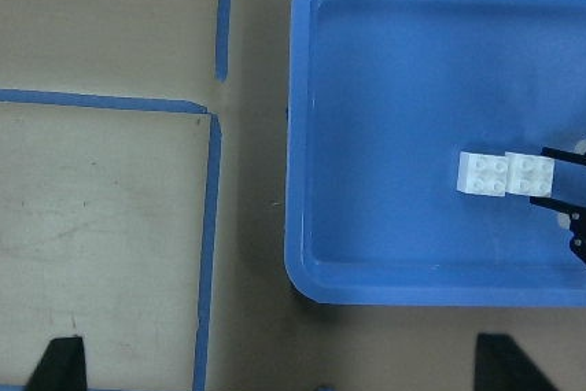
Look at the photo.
the blue tray distance to camera:
20.4 in
estimated depth of the block at column 482, row 172:
19.8 in
the block at column 482, row 172 - width:
1.5 in
d(the blue tray at column 424, row 62, the block at column 482, row 172):
3.9 in
